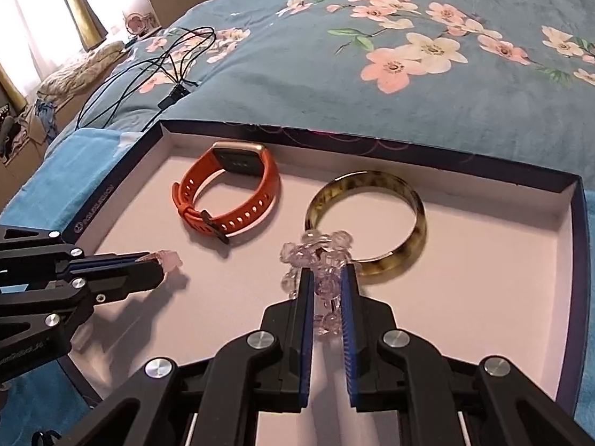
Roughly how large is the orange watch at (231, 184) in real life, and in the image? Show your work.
True size ~ 6.4 cm
Edge pixels: (190, 226), (267, 150)
Apparent size = sqrt((267 - 190)**2 + (226 - 150)**2) = 108 px
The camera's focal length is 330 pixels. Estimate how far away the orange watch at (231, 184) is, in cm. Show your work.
Distance from the camera = focal length * true size / apparent size = 330 * 6.4 / 108 = 19.6 cm
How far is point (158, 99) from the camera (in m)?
0.610
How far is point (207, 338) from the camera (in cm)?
14.6
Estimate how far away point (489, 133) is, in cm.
29.5
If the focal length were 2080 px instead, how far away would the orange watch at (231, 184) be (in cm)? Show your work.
Distance from the camera = focal length * true size / apparent size = 2080 * 6.4 / 108 = 123.3 cm
